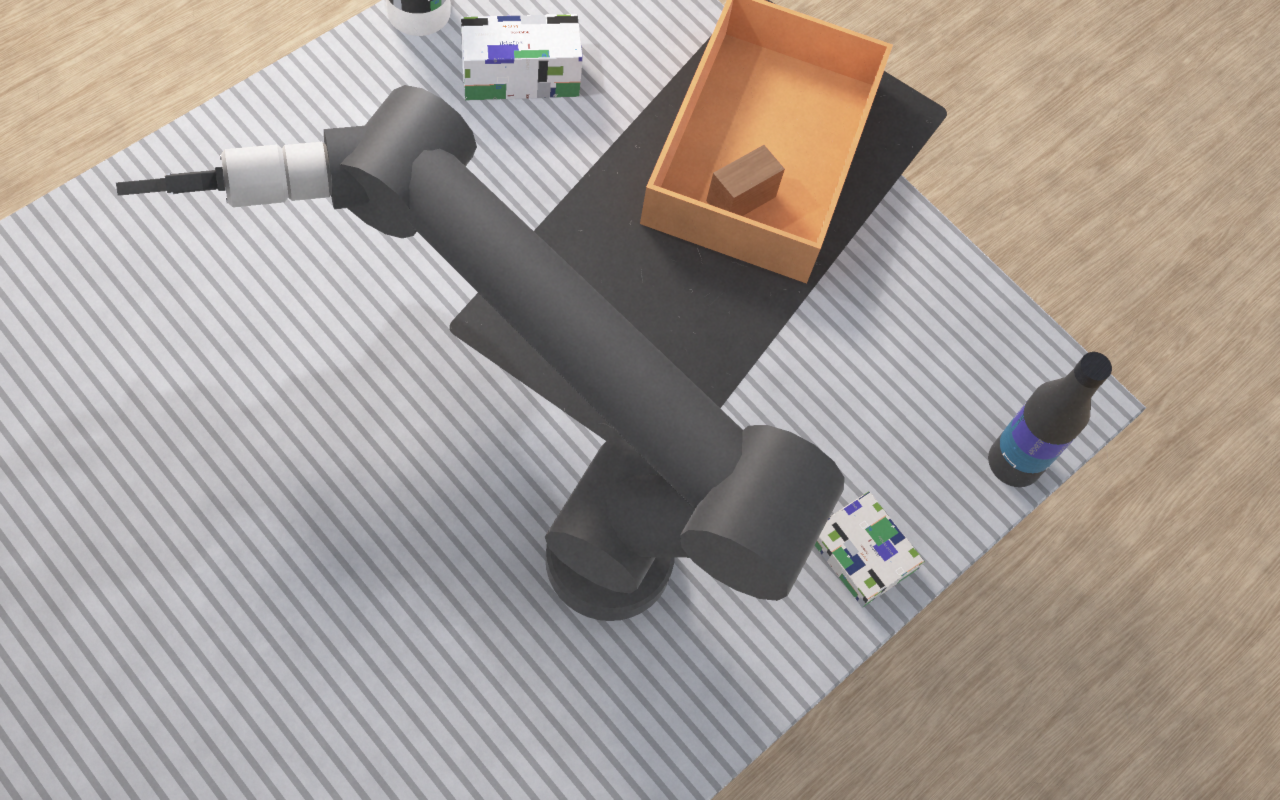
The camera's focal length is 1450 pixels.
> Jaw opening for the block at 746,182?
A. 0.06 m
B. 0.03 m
A.
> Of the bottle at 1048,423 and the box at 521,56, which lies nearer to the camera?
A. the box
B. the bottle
B.
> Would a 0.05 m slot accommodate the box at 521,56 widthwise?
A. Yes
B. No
B.
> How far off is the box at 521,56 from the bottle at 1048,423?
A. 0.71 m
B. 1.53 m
A.
